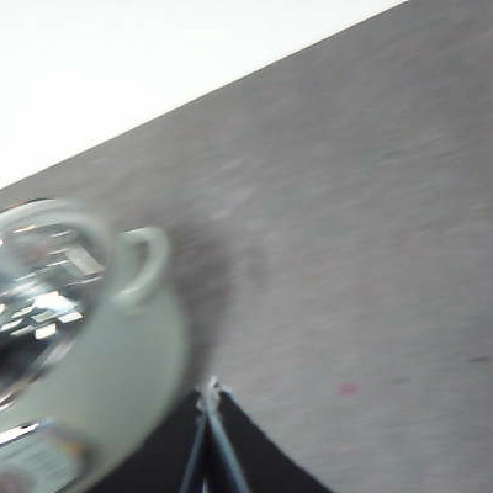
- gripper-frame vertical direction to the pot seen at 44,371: down
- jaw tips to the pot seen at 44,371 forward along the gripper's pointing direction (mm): 201
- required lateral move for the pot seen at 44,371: left
